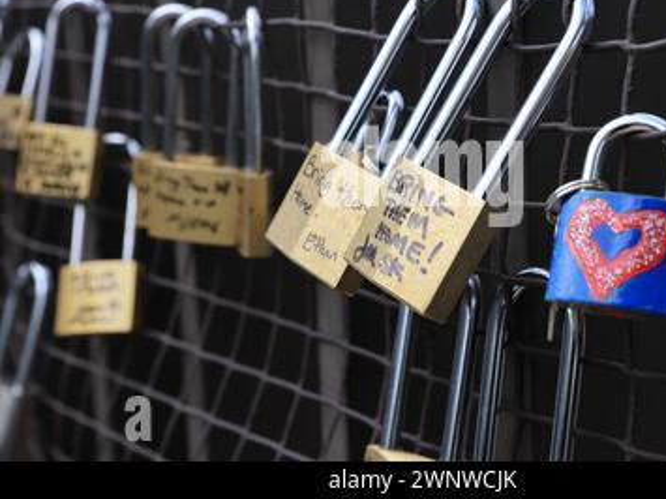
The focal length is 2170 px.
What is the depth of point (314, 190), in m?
0.757
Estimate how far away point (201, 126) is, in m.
0.927
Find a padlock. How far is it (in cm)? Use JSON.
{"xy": [443, 211], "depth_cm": 68.0}
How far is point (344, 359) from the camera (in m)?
0.865
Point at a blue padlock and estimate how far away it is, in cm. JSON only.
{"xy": [620, 233], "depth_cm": 65.5}
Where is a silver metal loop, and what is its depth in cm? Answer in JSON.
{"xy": [537, 89], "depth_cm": 69.4}
